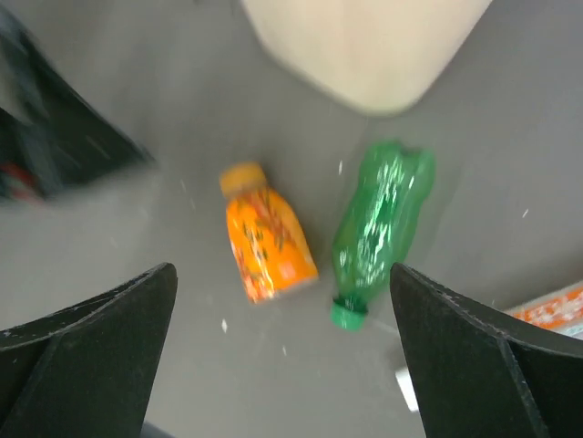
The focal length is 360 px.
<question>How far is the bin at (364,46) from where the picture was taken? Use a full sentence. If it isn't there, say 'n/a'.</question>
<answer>Measured from the camera, the bin at (364,46) is 22 cm away.</answer>
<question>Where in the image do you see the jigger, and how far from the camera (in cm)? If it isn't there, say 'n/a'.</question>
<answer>n/a</answer>
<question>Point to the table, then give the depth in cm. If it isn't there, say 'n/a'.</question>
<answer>(510,137), 32 cm</answer>
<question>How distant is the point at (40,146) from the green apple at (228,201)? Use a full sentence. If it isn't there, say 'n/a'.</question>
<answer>n/a</answer>
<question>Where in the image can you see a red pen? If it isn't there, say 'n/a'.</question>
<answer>n/a</answer>
